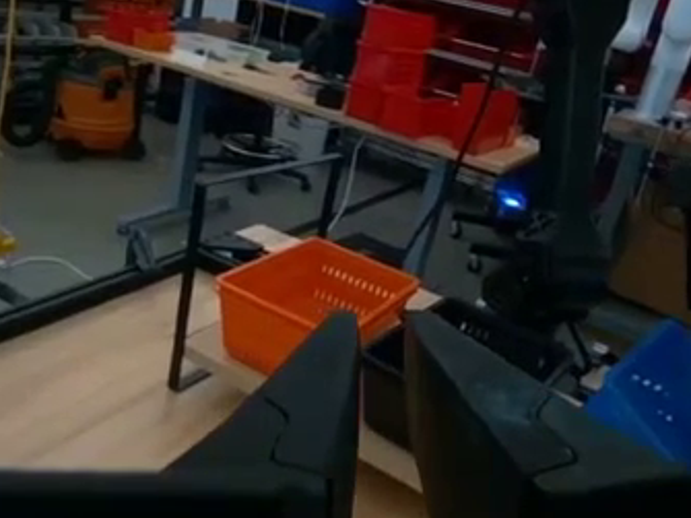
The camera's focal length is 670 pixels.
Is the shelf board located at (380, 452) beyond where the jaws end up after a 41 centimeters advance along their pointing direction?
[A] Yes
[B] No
B
